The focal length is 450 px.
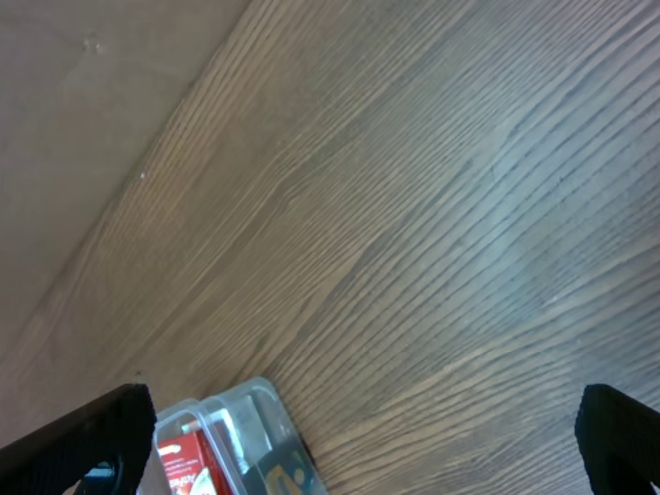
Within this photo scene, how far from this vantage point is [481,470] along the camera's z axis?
357 mm

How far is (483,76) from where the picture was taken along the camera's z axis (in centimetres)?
32.5

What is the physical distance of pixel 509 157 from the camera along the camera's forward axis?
321 mm

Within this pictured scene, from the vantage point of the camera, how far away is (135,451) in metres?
0.09

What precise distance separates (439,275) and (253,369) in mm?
230

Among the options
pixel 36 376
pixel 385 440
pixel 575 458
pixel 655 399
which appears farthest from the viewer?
pixel 36 376

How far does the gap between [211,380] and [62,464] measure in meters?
0.46

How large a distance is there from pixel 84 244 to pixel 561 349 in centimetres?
57.8

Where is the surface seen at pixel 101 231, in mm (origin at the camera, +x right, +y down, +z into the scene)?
(-290, -20, 586)

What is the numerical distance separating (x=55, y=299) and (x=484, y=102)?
24.80 inches

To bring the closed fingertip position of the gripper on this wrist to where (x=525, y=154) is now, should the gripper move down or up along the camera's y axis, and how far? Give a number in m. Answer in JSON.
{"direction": "up", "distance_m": 0.102}

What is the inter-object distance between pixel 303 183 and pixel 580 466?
32.2 centimetres

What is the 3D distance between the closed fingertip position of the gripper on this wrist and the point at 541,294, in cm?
27.0

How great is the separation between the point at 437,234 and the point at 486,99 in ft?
0.36

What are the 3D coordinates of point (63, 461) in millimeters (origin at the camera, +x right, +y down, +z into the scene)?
(-42, 34, 73)

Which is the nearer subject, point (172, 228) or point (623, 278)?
point (623, 278)

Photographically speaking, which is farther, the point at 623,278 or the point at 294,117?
the point at 294,117

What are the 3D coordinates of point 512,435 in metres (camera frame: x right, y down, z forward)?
(0.143, 0.148, 0.341)

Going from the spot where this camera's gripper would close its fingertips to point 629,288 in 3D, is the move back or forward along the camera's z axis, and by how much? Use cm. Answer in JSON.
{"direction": "forward", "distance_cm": 19.5}

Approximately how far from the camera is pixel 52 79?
0.40 m

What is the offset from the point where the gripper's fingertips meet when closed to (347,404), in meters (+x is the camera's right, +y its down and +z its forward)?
(0.011, 0.113, 0.324)

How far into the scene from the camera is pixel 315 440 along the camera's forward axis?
1.451 feet

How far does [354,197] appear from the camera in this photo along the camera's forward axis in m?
0.39

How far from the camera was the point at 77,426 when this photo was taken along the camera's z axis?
0.251 ft

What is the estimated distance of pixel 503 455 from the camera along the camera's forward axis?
346mm

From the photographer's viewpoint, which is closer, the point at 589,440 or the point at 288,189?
the point at 589,440

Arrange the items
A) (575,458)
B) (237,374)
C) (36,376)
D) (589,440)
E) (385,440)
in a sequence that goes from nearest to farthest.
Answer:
(589,440) → (575,458) → (385,440) → (237,374) → (36,376)
